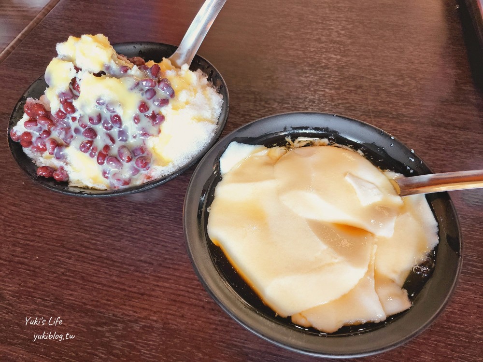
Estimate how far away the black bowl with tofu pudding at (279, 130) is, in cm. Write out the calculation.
Endpoints: (184, 234), (461, 234)
True span ≈ 16.7 cm
Apparent span = 461 − 184 = 277 px
Focal length ≈ 370 px
Distance from the camera = focal length × true span ÷ apparent span = 370 × 16.7 ÷ 277 = 22.3 cm
